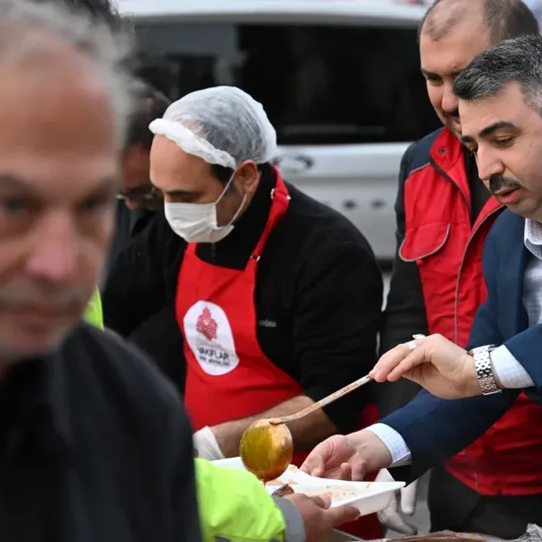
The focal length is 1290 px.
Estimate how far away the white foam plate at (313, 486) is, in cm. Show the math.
Endpoints: (211, 461), (396, 490)
Real size ≈ 37.7 cm
Size in the image = √((396 - 211)² + (490 - 461)²) = 187 px
Depth = focal length · real size / size in the image = 1290 · 37.7 / 187 = 260.1 cm
